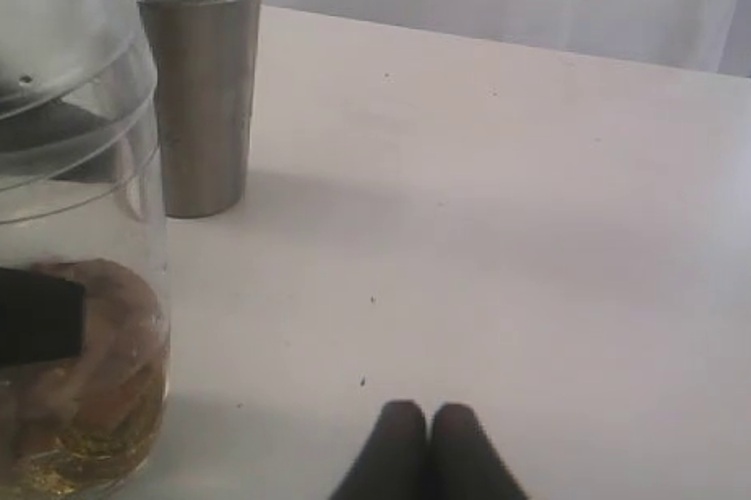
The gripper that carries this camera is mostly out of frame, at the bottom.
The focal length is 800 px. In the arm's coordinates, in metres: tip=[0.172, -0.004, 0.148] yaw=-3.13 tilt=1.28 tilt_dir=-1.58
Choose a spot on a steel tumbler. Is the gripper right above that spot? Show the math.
Steel tumbler: at (203, 70)
Going straight down, the gripper lands: below the image
Gap right in the image ≈ -0.100 m
Gap up in the image ≈ 0.288 m
Image right, in the arm's axes = (cos(yaw), sin(yaw)) = (cos(-3.13), sin(-3.13)) = (-1.000, -0.012)
Image up, in the arm's axes = (-sin(yaw), cos(yaw)) = (0.012, -1.000)
Move = gap right × image right + gap up × image up = -0.100 × (-1.000, -0.012) + 0.288 × (0.012, -1.000) = (0.103, -0.287) m
Target = tip + move = (0.172, -0.004) + (0.103, -0.287) = (0.275, -0.291) m
Distance to move = √(0.103² + (-0.287)²) = 0.305 m
Lined up (within 0.02 m)? 0.305 ≥ 0.02, so no
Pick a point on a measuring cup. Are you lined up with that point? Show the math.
Measuring cup: at (201, 103)
Going straight down, the gripper lands: below the image
Gap right in the image ≈ -0.102 m
Gap up in the image ≈ 0.290 m
Image right, in the arm's axes = (cos(yaw), sin(yaw)) = (cos(-3.13), sin(-3.13)) = (-1.000, -0.012)
Image up, in the arm's axes = (-sin(yaw), cos(yaw)) = (0.012, -1.000)
Move = gap right × image right + gap up × image up = -0.102 × (-1.000, -0.012) + 0.290 × (0.012, -1.000) = (0.105, -0.289) m
Target = tip + move = (0.172, -0.004) + (0.105, -0.289) = (0.277, -0.293) m
Distance to move = √(0.105² + (-0.289)²) = 0.307 m
Lined up (within 0.02 m)? 0.307 ≥ 0.02, so no
